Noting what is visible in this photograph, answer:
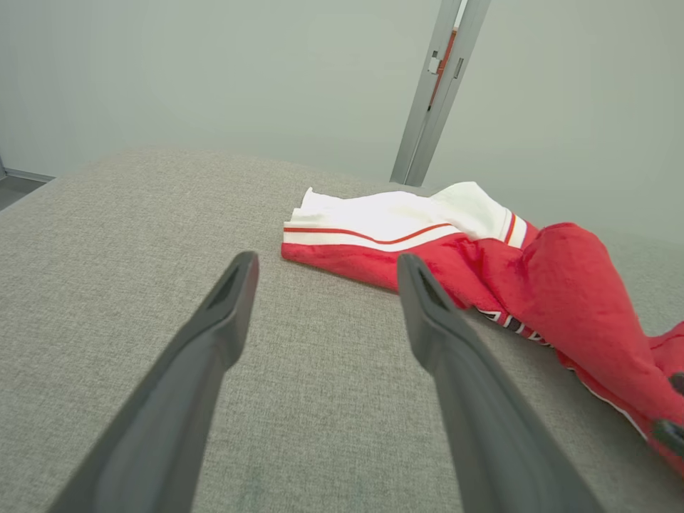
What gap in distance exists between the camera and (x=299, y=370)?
203 mm

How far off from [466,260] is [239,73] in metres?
0.604

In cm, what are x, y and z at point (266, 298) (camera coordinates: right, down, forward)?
(-5.3, 2.9, 23.8)

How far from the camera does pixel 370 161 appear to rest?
2.470 feet

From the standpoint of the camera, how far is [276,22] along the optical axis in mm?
607

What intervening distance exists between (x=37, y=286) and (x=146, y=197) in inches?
5.04

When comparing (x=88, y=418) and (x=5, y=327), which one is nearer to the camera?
(x=88, y=418)

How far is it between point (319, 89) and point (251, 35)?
0.157 meters

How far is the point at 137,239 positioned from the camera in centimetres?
26.3

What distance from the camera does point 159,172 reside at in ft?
1.179

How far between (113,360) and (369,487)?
14.9 centimetres

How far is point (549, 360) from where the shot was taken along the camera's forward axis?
0.246 m

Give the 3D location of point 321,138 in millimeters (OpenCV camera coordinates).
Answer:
(-44, -250, 727)

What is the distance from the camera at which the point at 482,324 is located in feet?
0.851

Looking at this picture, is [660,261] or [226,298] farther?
[660,261]

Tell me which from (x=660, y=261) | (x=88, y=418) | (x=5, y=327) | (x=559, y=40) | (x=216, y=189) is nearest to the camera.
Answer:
(x=88, y=418)

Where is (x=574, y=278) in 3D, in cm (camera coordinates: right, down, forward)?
(13.6, 1.3, 21.4)

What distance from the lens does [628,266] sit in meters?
0.381

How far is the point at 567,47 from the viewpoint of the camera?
61.3 cm

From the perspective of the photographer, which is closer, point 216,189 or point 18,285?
point 18,285

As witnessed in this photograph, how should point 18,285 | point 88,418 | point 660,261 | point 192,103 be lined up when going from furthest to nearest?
point 192,103, point 660,261, point 18,285, point 88,418

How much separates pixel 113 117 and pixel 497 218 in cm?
80.2

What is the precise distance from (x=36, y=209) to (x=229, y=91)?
1.621 feet
